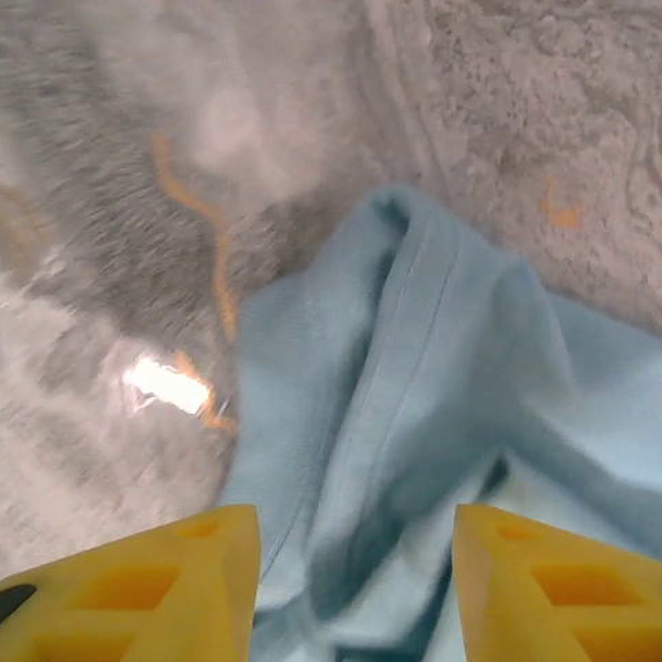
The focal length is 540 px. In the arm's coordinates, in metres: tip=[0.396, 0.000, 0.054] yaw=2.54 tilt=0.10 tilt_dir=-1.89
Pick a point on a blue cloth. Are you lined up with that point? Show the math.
Blue cloth: pixel (418, 379)
Going straight down, the gripper lands at: (357, 471)
Error right in the image ≈ 0.012 m
Error up in the image ≈ 0.019 m
Image right, in the arm's axes = (cos(yaw), sin(yaw)) = (cos(2.54), sin(2.54)) = (-0.824, 0.566)
Image up, in the arm's axes = (-sin(yaw), cos(yaw)) = (-0.566, -0.824)
Move = error right · image right + error up · image up = 0.012 · (-0.824, 0.566) + 0.019 · (-0.566, -0.824) = (-0.021, -0.009) m
Goal = tip + move = (0.396, 0.000) + (-0.021, -0.009) = (0.375, -0.009) m
Distance to move = √((-0.021)² + (-0.009)²) = 0.023 m
Lined up (within 0.02 m)? 0.023 ≥ 0.02, so no
